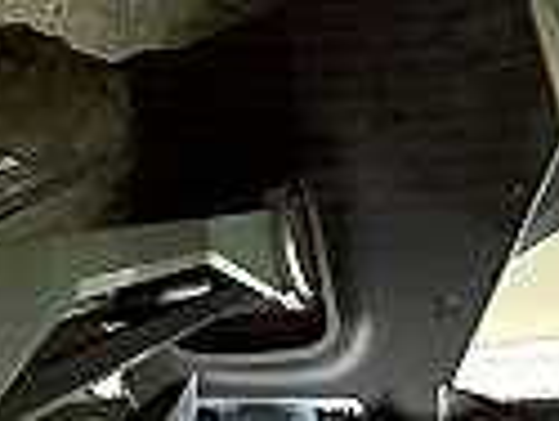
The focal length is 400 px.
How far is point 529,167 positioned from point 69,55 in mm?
402

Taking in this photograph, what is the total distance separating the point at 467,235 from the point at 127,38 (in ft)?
2.580

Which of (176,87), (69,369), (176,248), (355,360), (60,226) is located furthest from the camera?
(176,87)

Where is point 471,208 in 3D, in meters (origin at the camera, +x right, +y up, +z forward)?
(0.173, 0.002, 0.369)

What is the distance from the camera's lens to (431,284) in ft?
1.245

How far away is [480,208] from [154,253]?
287 millimetres

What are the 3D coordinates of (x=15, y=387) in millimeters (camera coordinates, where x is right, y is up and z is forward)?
(-105, -71, 158)

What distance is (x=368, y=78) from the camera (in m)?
0.411

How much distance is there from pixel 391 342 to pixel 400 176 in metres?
0.160

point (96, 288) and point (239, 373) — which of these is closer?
point (96, 288)

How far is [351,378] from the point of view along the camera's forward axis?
403mm

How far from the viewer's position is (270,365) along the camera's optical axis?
43.3cm

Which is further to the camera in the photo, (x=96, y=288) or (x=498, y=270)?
(x=498, y=270)

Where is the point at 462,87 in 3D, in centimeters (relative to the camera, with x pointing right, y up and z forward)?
(16.9, 11.4, 37.8)

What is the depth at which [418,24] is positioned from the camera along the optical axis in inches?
15.57

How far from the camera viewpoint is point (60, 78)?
0.315m

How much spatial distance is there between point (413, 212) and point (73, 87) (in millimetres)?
317

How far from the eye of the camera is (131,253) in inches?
8.41

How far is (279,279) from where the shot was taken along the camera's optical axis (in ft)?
1.131

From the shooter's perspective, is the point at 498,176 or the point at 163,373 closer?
the point at 498,176

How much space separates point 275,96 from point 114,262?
30.3 centimetres

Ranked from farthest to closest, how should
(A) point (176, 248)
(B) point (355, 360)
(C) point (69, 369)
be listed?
(B) point (355, 360)
(A) point (176, 248)
(C) point (69, 369)

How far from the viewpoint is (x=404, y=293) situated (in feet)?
1.271
